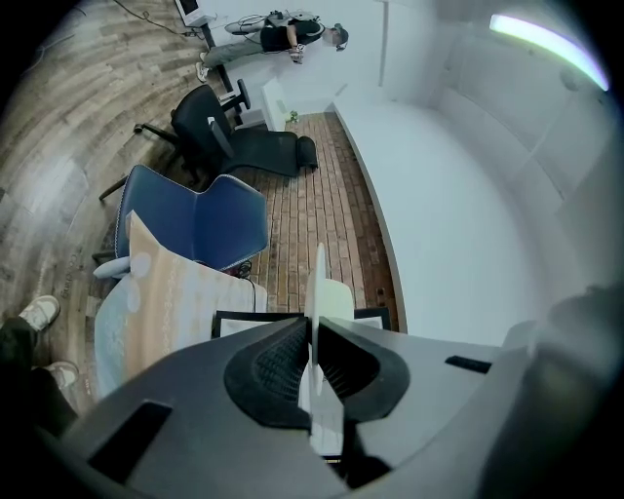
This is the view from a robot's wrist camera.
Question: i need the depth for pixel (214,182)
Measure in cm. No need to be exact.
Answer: It's about 64cm away.

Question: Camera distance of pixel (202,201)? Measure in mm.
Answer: Roughly 657mm.

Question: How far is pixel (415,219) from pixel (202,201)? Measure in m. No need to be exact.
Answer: Best guess: 1.16m.

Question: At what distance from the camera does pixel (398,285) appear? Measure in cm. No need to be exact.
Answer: Somewhere near 61cm.

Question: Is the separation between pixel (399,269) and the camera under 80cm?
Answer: Yes.

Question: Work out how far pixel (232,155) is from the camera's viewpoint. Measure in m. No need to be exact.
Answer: 0.73m from the camera.

